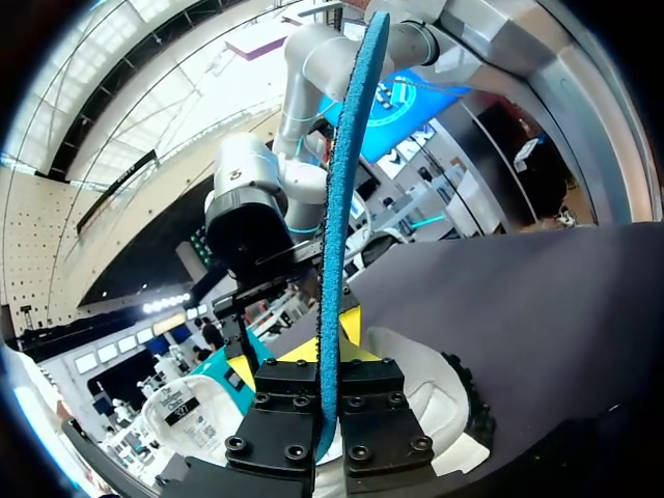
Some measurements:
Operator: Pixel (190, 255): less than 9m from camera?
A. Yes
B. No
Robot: A
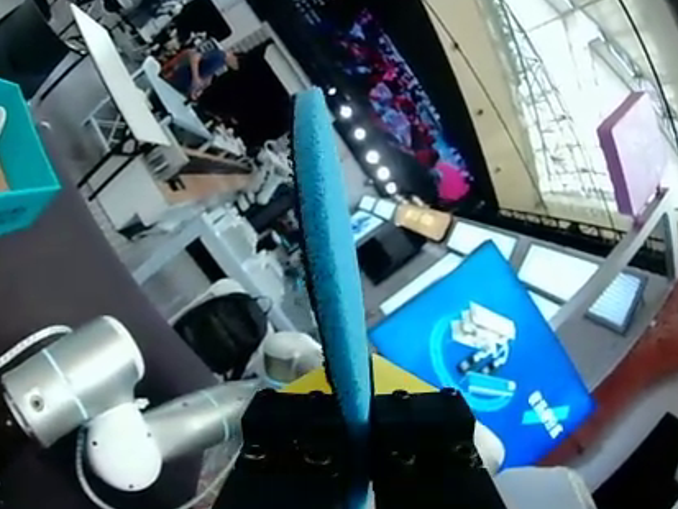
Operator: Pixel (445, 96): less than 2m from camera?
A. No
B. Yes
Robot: A
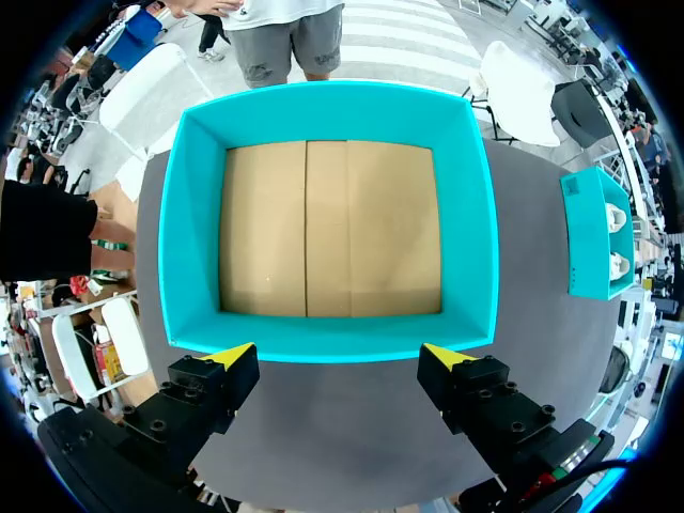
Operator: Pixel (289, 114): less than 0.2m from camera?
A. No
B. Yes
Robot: A
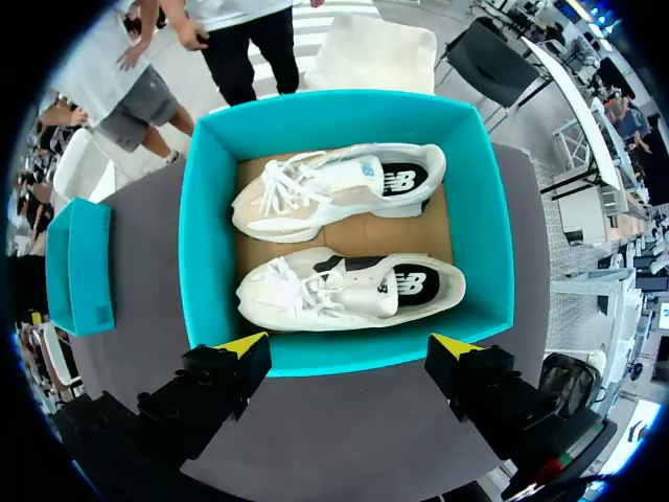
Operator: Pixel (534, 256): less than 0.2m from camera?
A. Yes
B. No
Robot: B
